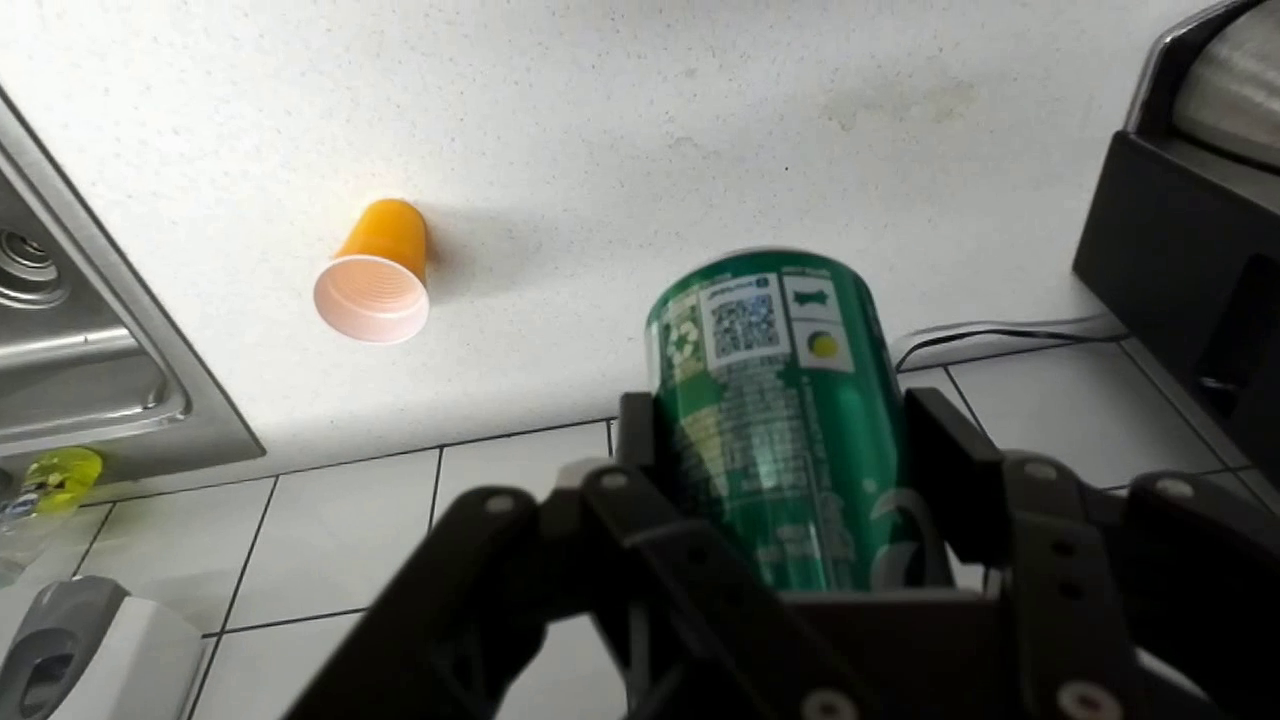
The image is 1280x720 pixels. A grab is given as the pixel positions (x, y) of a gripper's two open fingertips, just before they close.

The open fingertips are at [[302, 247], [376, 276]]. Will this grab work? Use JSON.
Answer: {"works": true}

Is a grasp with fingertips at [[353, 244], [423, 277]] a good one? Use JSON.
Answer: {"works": false, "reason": "too_narrow"}

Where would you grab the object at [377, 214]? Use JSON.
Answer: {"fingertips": [[333, 236], [441, 285]]}

